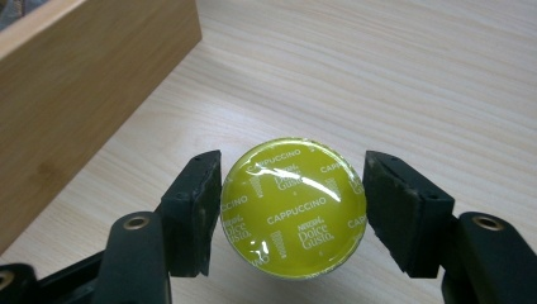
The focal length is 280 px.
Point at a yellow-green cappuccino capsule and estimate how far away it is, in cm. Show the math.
Pixel: (293, 207)
Edges: (221, 207), (365, 207)
Size in the image = 365 - 221 = 144 px
Actual size ≈ 4.6 cm
Distance = focal length · actual size / size in the image = 280 · 4.6 / 144 = 8.9 cm
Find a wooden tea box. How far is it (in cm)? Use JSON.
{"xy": [76, 89], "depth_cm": 13.9}
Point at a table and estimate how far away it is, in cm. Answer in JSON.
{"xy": [410, 76], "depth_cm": 21.4}
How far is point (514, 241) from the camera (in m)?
0.058
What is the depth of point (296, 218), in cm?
8.5
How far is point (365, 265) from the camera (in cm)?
14.3
